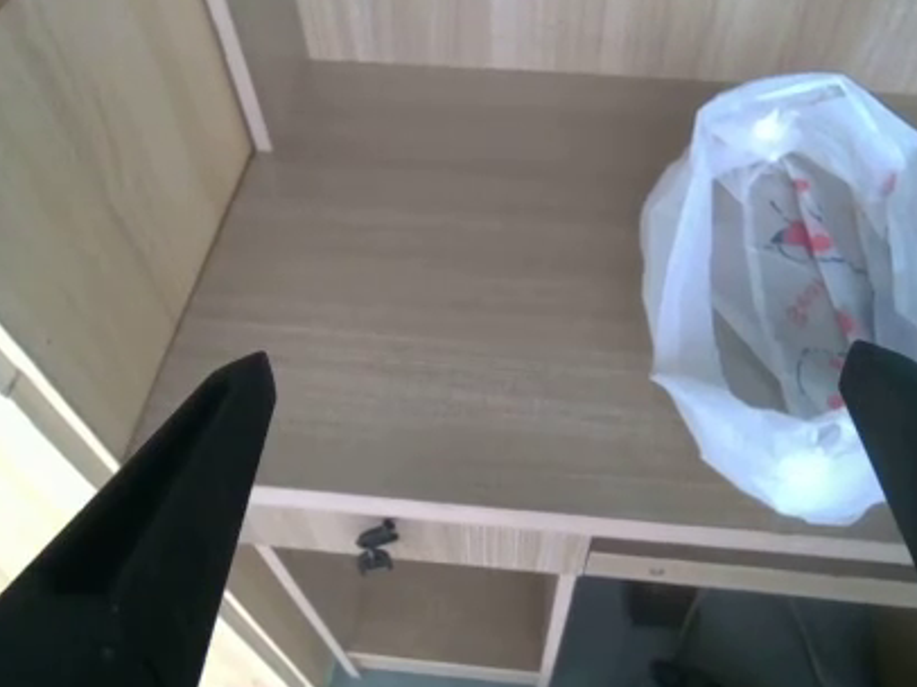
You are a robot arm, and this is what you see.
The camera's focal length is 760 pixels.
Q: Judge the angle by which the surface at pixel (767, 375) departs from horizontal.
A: 3 deg.
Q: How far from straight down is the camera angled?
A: 38 deg.
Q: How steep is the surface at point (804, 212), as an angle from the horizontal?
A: 24 deg.
